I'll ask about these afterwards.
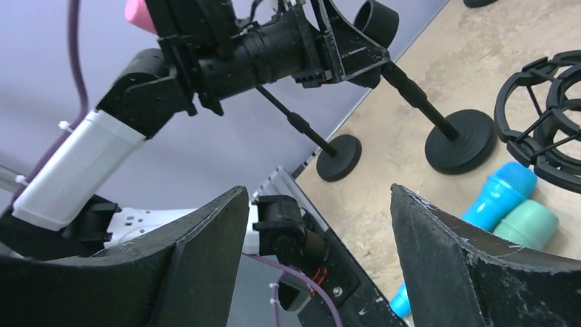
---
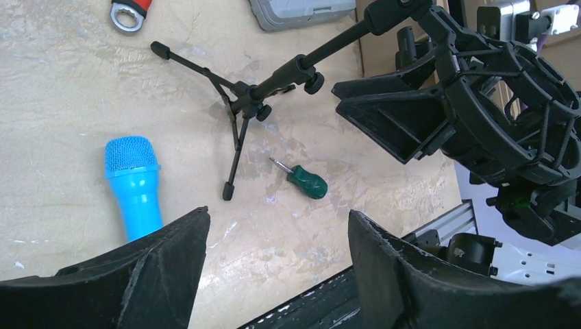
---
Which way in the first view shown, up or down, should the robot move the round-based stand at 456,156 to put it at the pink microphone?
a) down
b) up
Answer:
b) up
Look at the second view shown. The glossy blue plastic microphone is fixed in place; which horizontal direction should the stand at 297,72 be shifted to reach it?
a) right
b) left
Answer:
b) left
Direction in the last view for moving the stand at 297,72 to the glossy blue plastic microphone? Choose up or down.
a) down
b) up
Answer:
a) down
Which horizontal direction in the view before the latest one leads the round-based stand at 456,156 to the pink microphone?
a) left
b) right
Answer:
a) left
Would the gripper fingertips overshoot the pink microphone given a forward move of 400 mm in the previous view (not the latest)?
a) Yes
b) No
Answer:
a) Yes
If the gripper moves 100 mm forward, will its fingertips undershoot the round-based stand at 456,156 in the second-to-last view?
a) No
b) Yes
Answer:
b) Yes
